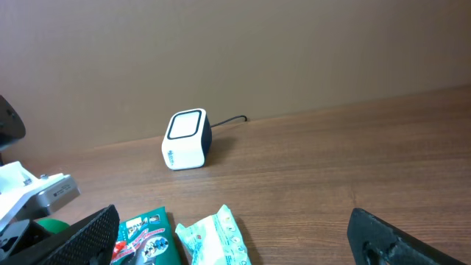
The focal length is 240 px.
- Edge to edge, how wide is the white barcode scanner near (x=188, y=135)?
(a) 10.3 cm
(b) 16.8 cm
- (a)
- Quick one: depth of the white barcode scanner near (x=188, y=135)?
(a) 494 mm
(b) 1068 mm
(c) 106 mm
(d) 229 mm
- (a)
